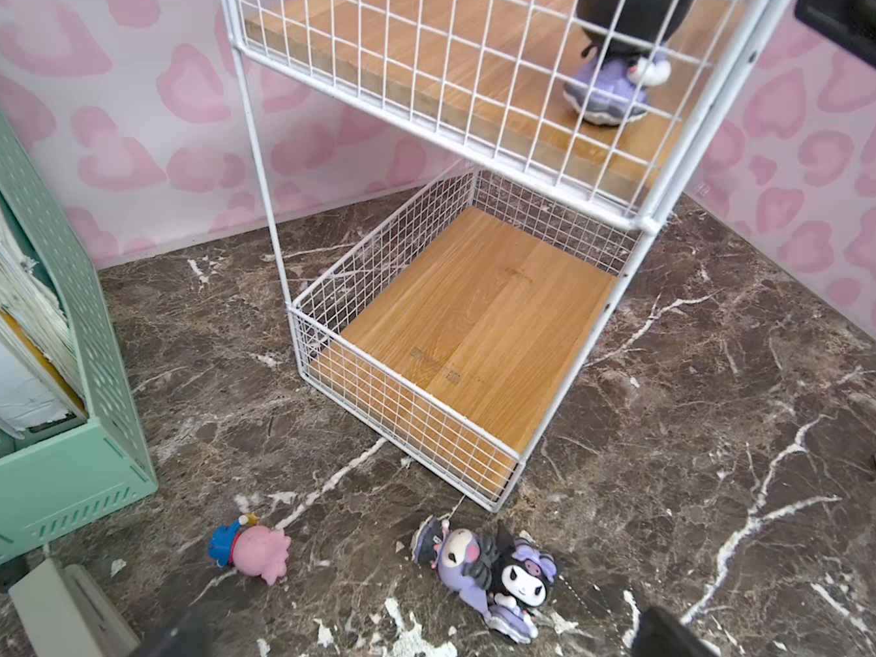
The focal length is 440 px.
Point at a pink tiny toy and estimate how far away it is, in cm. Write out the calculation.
Location: (246, 547)
Edge pixels: (213, 533), (286, 560)
Apparent size = sqrt((286 - 213)^2 + (560 - 533)^2) = 78 px
Real size: about 5.0 cm
Depth = focal length * real size / apparent size = 440 * 5.0 / 78 = 28.2 cm
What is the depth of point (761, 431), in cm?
40.2
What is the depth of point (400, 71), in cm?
17.3
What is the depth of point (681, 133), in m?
0.121
